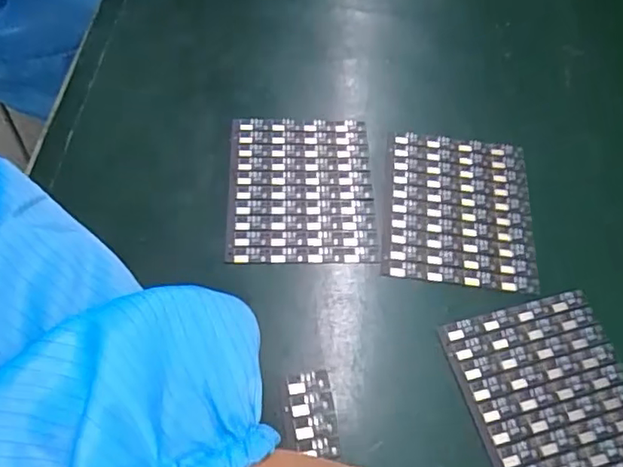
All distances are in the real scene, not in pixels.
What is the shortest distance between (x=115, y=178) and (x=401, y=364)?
0.193 m

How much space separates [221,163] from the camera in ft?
1.130

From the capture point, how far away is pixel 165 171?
344 mm

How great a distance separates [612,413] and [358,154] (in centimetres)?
18.9

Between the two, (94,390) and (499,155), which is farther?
(499,155)

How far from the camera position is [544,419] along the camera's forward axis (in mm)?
285

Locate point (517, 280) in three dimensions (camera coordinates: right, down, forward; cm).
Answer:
(11.1, 2.4, 31.9)

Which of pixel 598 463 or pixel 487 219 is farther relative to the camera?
pixel 487 219

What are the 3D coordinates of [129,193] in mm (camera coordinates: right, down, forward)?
(-105, -24, 333)

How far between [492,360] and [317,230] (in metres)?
0.112

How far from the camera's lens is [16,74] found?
654 millimetres

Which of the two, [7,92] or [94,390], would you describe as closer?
[94,390]

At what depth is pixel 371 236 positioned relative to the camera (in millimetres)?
327

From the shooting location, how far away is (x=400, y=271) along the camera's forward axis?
0.318 meters

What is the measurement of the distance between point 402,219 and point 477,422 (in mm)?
112

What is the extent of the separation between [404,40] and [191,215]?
214 millimetres

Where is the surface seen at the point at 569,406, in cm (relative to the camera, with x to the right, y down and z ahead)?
(12.4, 8.2, 28.9)

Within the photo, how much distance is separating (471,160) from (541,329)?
10.9 centimetres

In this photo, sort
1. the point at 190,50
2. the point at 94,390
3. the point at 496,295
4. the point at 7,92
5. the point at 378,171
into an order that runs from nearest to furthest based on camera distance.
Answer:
1. the point at 94,390
2. the point at 496,295
3. the point at 378,171
4. the point at 190,50
5. the point at 7,92

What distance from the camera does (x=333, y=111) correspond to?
1.206 ft

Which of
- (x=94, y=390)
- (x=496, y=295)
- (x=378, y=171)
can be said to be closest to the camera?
(x=94, y=390)

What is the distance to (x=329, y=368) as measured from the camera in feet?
0.956

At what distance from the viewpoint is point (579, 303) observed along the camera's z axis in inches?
12.38
